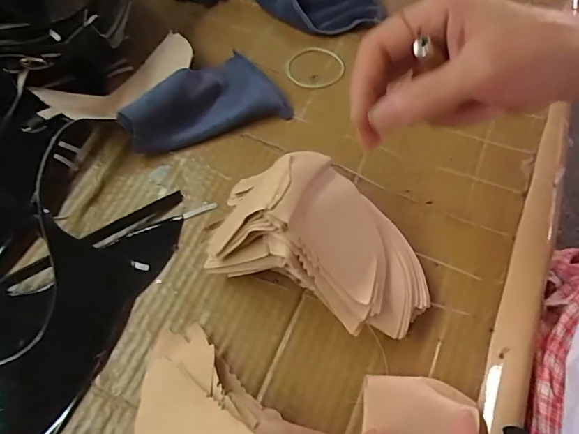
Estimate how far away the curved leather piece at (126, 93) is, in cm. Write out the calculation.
Endpoints: (38, 114), (193, 53)
True span ≈ 15.5 cm
Span in pixels = sqrt((193 - 38)^2 + (114 - 53)^2) = 167 px
Focal length ≈ 450 px
Depth = focal length * true span / span in pixels = 450 * 15.5 / 167 = 41.8 cm
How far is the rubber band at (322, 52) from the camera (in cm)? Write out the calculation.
Endpoints: (284, 68), (345, 68)
True span ≈ 6.0 cm
Span in pixels = 345 - 284 = 61 px
Depth = focal length * true span / span in pixels = 450 * 6.0 / 61 = 44.3 cm
